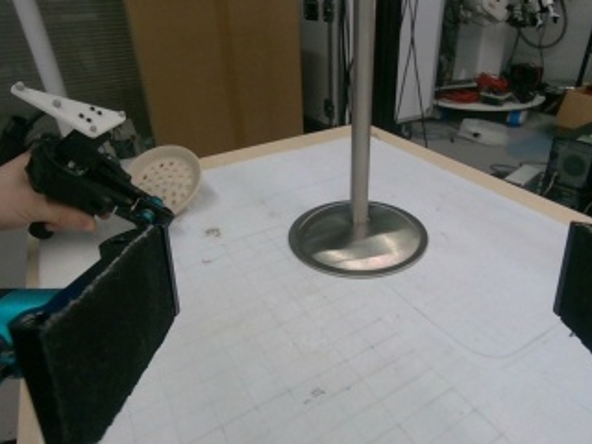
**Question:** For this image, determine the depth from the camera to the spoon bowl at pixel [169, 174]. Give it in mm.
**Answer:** 532 millimeters

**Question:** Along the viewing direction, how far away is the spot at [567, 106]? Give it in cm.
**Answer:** 232.7 centimeters

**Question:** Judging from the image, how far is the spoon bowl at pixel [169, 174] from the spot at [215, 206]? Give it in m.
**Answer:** 0.081 meters

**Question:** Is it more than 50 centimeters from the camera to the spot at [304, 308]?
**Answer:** no

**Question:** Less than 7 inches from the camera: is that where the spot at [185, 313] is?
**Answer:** no

